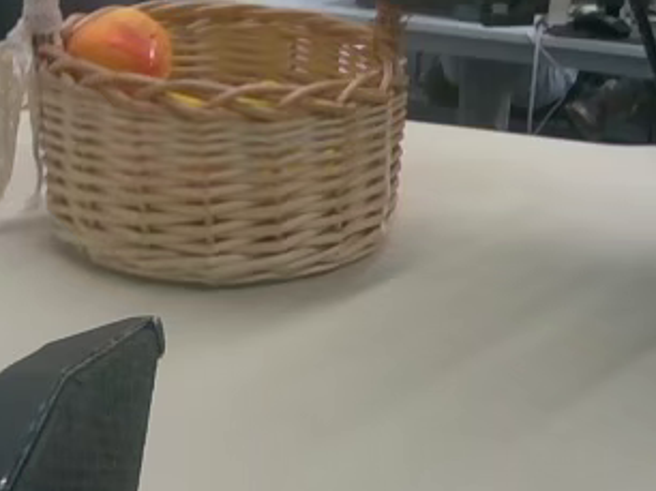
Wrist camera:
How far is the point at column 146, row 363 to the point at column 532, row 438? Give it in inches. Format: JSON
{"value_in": 9.8}
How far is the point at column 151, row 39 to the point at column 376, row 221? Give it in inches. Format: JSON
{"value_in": 6.5}
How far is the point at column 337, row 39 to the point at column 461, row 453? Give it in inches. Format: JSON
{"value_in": 11.5}
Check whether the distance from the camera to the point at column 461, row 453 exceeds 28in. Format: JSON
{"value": false}
